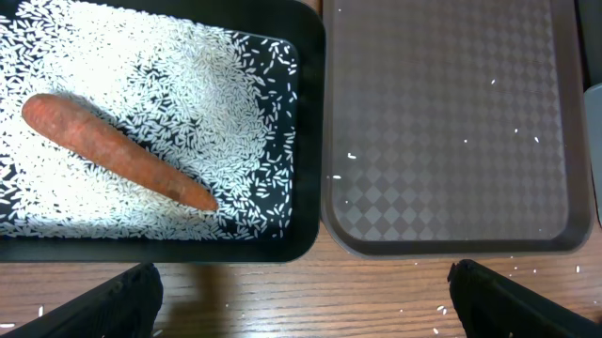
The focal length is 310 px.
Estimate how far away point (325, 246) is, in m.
0.249
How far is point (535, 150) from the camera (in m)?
0.320
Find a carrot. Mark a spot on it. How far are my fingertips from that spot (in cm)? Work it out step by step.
Where the fingertips would meet: at (300, 277), depth ≈ 9.5 cm
Carrot: at (66, 123), depth ≈ 18.2 cm
Ahead = object depth - fingertip depth = 18.2 - 9.5 = 8.7 cm
Right of the fingertips ≈ -14.2 cm
Down from the fingertips ≈ -6.1 cm
Straight-line distance = sqrt(ahead^2 + right^2 + down^2) = sqrt(8.7^2 + (-14.2)^2 + (-6.1)^2) = 17.7 cm
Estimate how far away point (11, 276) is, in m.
0.191
